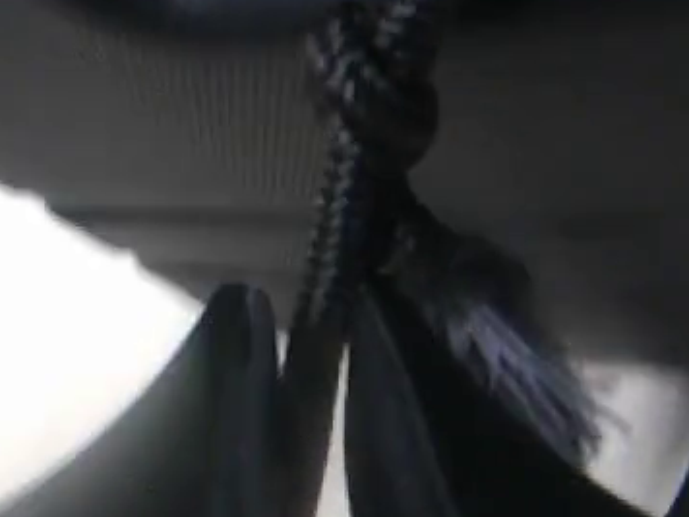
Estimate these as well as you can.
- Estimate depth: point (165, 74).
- 132 millimeters.
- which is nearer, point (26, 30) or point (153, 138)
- Point (26, 30).
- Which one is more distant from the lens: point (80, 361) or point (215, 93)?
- Point (80, 361).
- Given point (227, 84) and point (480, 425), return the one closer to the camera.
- Point (480, 425).
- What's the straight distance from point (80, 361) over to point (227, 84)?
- 265 millimeters.
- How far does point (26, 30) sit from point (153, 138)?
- 34 millimeters.
